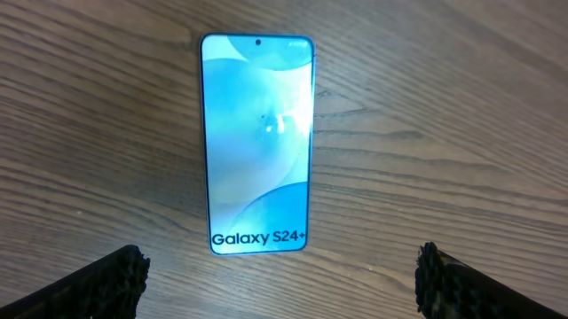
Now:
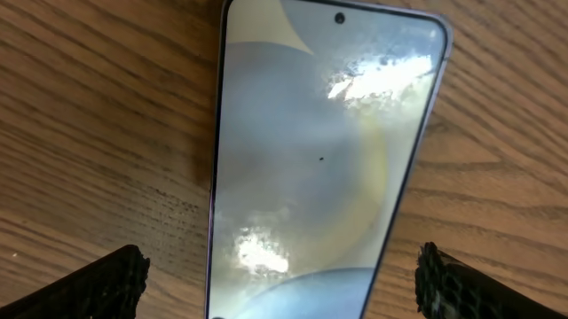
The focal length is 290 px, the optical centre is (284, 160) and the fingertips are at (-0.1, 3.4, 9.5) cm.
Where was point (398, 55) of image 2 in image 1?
[290, 57]
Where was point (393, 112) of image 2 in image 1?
[295, 87]
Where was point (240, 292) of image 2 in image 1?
[229, 214]
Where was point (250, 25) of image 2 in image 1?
[214, 50]
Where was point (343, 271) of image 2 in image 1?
[287, 186]
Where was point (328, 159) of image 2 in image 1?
[266, 118]
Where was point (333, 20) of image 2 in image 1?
[255, 43]
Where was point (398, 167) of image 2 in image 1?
[306, 119]
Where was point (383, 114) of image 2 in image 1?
[291, 89]
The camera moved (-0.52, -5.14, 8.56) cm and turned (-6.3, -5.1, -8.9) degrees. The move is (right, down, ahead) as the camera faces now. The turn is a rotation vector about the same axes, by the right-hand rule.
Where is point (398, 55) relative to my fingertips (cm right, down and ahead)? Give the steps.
In image 1: (290, 57)
Lens distortion: small
With the camera's turn undone = (290, 57) rotated by (6.3, 5.1, 8.9) degrees = (336, 23)
Shift in x = 336 − 398 = -62 px
Pixels from centre = 336 − 284 = 52 px
Depth = (focal length × move right − pixels from centre × move ahead) / shift = (290 × (-0.52) − 52 × 8.56) / (-62) = (-150.8 − 445.12) / (-62) = -595.92 / (-62) = 9.6 cm
Right of the camera = (x − centre x) × depth / focal length = (398 − 284) × 9.6 / 290 = 3.8 cm
Down from the camera = (y − centre y) × depth / focal length = (55 − 160) × 9.6 / 290 = -3.5 cm
From the fingertips = (right, down, depth) − fingertips = (3.8, -3.5, 9.6) − (-0.1, 3.4, 9.5) = (3.9, -6.9, 0.1) cm
Between the fingers? no
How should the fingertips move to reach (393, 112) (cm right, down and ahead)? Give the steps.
In image 1: (295, 87)
Lens distortion: small
With the camera's turn undone = (295, 87) rotated by (6.3, 5.1, 8.9) degrees = (336, 56)
Shift in x = 336 − 393 = -57 px
Pixels from centre = 336 − 284 = 52 px
Depth = (focal length × move right − pixels from centre × move ahead) / shift = (290 × (-0.52) − 52 × 8.56) / (-57) = (-150.8 − 445.12) / (-57) = -595.92 / (-57) = 10.5 cm
Right of the camera = (x − centre x) × depth / focal length = (393 − 284) × 10.5 / 290 = 3.9 cm
Down from the camera = (y − centre y) × depth / focal length = (112 − 160) × 10.5 / 290 = -1.7 cm
From the fingertips = (right, down, depth) − fingertips = (3.9, -1.7, 10.5) − (-0.1, 3.4, 9.5) = (4.0, -5.1, 1.0) cm
Between the fingers? no
